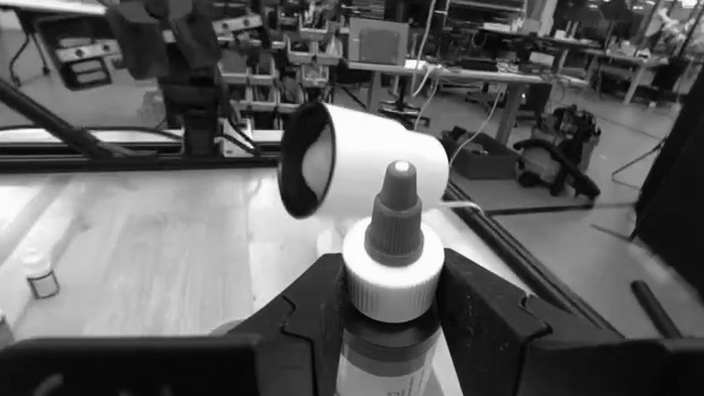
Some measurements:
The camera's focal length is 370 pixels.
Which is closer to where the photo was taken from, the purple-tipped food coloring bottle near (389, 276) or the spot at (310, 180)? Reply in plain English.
It's the purple-tipped food coloring bottle near (389, 276).
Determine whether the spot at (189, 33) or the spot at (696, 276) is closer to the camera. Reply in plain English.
I'd say the spot at (189, 33).
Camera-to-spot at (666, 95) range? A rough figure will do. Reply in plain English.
492cm from the camera.
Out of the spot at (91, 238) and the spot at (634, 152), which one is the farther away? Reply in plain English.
That's the spot at (634, 152).
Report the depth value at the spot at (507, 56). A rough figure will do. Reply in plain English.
It's about 338cm away.
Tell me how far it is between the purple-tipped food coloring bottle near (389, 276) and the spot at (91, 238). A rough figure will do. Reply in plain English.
Somewhere around 45cm.
